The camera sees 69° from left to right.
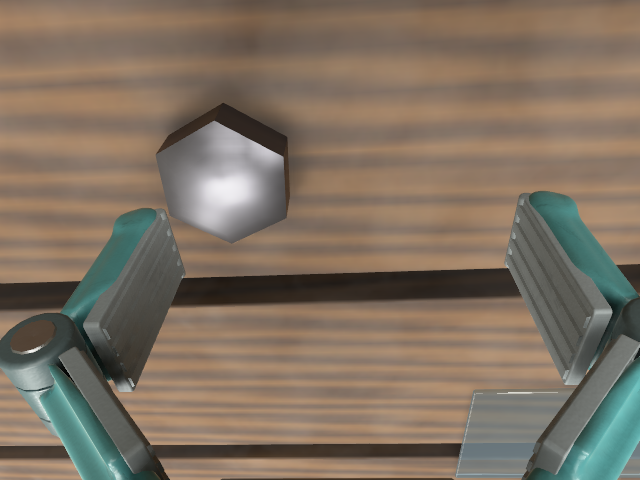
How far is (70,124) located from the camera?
17.6 cm

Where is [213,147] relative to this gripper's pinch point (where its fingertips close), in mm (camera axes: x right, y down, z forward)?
(-41, -29, 21)

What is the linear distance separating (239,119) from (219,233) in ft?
0.143

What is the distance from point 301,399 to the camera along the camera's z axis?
27.9cm

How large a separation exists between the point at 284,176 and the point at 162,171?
1.71 inches

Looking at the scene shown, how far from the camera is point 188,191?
16.6 centimetres

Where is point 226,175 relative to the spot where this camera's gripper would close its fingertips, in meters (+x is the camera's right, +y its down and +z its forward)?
(-0.038, -0.020, 0.026)

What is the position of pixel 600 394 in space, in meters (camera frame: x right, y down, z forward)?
(0.046, 0.025, 0.077)

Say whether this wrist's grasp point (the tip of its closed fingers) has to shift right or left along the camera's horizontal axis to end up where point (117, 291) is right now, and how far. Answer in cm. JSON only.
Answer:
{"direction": "left", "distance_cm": 5.1}

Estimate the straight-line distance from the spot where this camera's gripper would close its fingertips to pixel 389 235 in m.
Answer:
0.071

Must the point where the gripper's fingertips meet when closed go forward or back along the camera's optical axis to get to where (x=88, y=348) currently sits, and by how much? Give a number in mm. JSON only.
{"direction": "back", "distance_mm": 33}

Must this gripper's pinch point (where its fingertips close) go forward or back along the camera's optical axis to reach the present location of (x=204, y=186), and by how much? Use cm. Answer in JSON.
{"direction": "forward", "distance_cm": 2.9}

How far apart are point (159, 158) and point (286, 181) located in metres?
0.046

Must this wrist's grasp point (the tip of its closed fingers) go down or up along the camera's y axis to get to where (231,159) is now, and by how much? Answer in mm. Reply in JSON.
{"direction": "up", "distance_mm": 25}

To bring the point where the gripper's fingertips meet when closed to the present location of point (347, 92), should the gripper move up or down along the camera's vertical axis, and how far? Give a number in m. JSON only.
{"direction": "up", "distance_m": 0.050}

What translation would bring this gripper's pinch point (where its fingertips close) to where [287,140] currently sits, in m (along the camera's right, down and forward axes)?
(-0.018, -0.036, 0.040)

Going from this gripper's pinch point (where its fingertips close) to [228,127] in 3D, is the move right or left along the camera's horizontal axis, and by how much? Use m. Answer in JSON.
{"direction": "left", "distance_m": 0.037}

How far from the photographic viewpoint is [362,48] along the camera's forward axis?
0.512 feet

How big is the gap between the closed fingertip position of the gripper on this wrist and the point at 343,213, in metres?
0.061

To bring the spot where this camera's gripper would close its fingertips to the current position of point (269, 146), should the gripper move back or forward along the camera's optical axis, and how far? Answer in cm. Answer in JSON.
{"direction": "forward", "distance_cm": 2.7}
